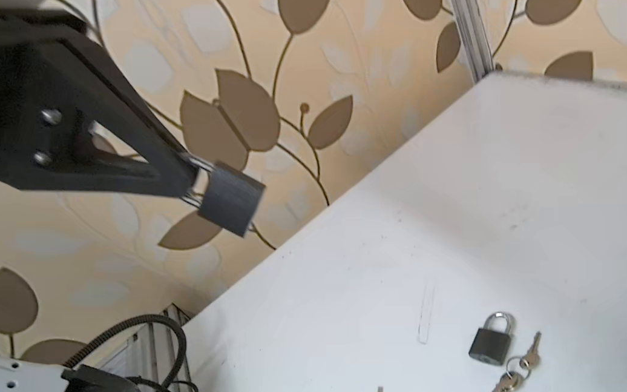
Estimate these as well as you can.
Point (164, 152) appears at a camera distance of 0.225 m.
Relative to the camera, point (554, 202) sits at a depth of 0.448 m.
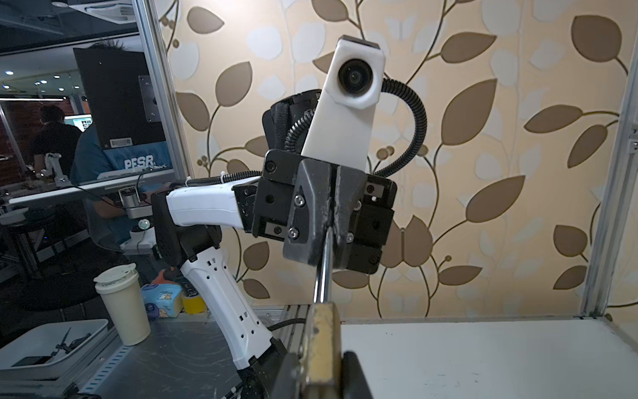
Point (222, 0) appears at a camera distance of 0.634 m.
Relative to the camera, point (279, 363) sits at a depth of 0.499 m.
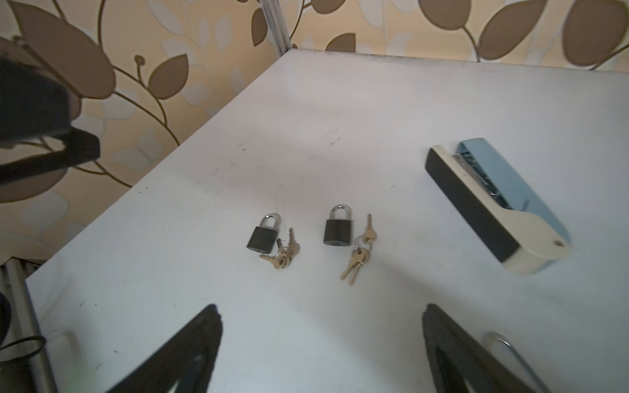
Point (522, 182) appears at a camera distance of 0.225 m.
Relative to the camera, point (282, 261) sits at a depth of 0.269 m.
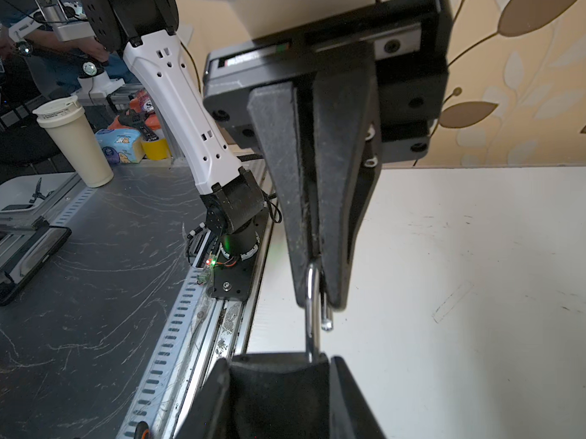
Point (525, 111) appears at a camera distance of 0.622 m.
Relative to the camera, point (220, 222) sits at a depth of 0.419 m.
